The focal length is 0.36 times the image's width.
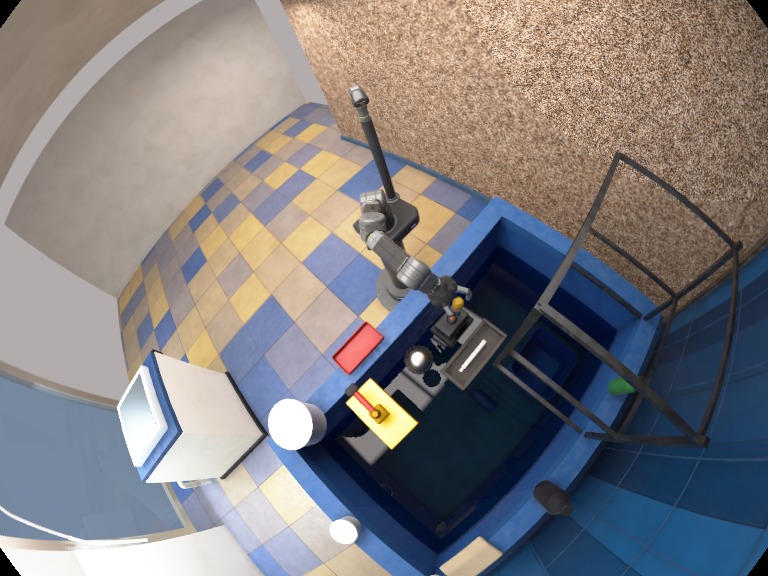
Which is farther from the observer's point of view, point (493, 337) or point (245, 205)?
point (245, 205)

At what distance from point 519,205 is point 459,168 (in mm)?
637

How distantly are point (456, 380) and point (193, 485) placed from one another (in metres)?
2.384

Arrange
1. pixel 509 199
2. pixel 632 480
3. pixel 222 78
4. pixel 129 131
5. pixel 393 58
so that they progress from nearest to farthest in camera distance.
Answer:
pixel 632 480
pixel 393 58
pixel 509 199
pixel 129 131
pixel 222 78

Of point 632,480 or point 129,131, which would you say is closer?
point 632,480

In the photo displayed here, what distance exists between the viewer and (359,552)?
139.3cm

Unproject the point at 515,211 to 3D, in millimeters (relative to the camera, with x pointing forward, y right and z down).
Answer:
(1266, 663, -386)

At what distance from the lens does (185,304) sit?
2.829 meters

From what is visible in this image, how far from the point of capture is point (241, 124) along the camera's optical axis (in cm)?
377.1

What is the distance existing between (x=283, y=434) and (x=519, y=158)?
2.176 meters

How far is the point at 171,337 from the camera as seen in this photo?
105.52 inches

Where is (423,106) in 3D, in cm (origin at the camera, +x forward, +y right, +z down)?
(195.6, 32.6, -149.9)

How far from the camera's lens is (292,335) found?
228.5 centimetres

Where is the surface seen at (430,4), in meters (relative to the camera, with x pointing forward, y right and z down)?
(1.059, 0.285, -1.735)

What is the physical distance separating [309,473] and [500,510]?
2.799 ft

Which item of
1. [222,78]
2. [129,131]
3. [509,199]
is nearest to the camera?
[509,199]

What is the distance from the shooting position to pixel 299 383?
82.10 inches

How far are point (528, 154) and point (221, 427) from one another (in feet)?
9.407

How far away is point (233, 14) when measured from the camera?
2311 millimetres

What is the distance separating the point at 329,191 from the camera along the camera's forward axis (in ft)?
9.635

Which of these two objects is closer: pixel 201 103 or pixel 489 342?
pixel 489 342

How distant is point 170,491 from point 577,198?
4.026m

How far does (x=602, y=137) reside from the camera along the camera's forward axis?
3.494 ft
